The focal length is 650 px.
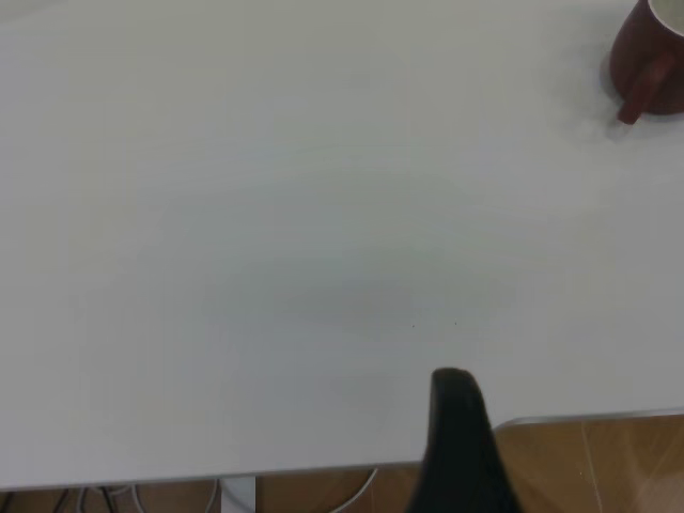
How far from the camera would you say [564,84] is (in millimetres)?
574

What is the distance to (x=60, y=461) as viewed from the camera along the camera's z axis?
0.449 m

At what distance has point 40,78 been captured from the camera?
0.589 metres

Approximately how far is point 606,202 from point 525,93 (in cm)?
12.1

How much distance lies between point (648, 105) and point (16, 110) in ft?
1.752

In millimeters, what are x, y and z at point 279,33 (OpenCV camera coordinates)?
(-64, -212, 605)

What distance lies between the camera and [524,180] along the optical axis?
535 millimetres

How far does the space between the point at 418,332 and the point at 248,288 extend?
13.3 centimetres

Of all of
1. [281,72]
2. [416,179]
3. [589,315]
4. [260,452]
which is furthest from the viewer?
[281,72]

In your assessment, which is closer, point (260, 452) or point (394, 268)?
point (260, 452)

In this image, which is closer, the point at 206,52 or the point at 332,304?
the point at 332,304

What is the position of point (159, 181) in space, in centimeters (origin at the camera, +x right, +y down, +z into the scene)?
(-15.6, -6.9, 54.1)

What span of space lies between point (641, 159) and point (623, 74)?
73 mm

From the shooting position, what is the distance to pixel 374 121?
56.2 cm

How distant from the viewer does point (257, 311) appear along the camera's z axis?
0.492 metres

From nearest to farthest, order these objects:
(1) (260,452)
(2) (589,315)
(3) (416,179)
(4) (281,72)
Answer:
1. (1) (260,452)
2. (2) (589,315)
3. (3) (416,179)
4. (4) (281,72)

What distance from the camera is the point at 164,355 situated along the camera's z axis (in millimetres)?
479

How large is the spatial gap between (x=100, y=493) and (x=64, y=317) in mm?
751

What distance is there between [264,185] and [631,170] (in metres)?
0.299

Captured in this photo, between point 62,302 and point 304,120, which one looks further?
point 304,120

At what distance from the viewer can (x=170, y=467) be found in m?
0.446

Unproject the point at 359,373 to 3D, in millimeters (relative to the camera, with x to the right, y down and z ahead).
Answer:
(7, 79, 471)

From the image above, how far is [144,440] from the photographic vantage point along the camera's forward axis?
453 millimetres
